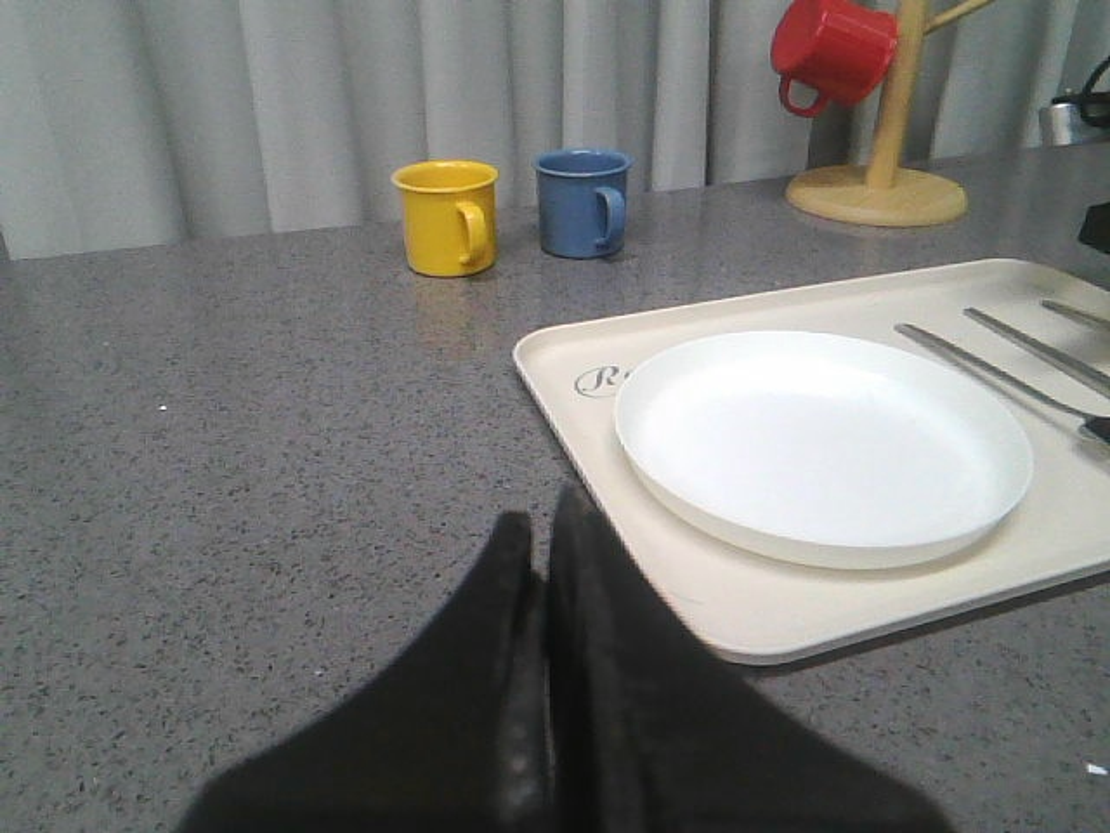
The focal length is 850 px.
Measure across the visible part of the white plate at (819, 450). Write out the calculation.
True size ≈ 17.6 cm
Opposite edges: (617, 424), (1030, 476)
Size in the image = √((1030 − 617)² + (476 − 424)²) = 416 px
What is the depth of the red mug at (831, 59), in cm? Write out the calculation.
True size ≈ 8.9 cm
Opposite edges: (772, 59), (890, 59)
Size in the image = 890 − 772 = 118 px
Depth = focal length × true size / size in the image = 850 × 8.9 / 118 = 64.1 cm
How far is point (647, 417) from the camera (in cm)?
42.6
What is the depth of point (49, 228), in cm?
67.0
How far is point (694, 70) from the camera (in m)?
0.76
